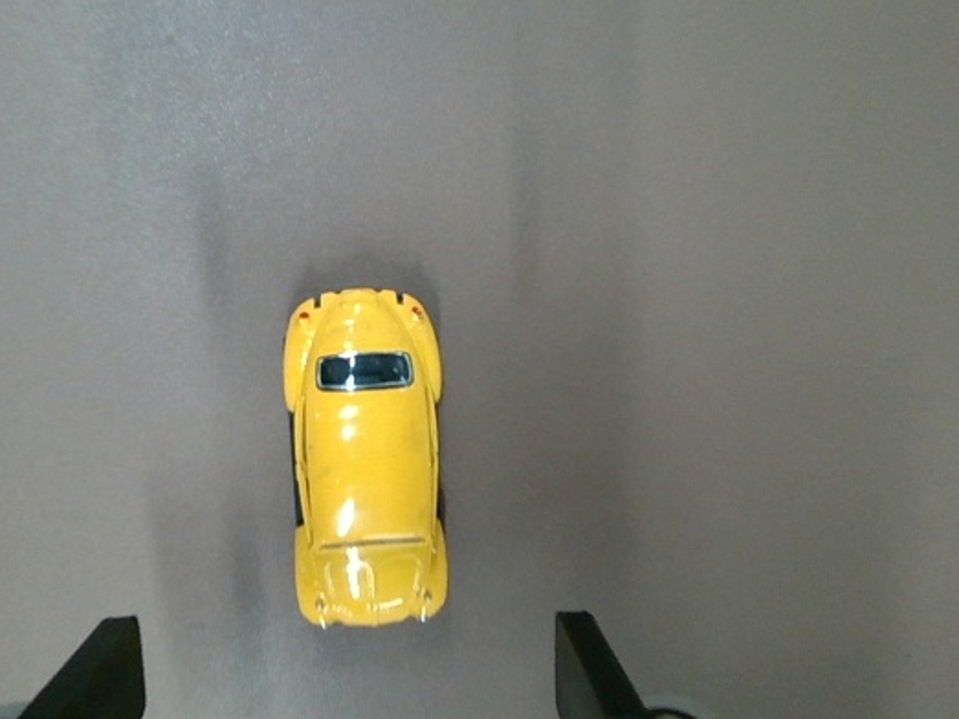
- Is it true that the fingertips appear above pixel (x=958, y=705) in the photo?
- yes
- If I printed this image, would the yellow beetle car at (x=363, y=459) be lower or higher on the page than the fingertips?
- higher
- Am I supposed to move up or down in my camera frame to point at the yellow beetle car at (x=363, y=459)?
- up
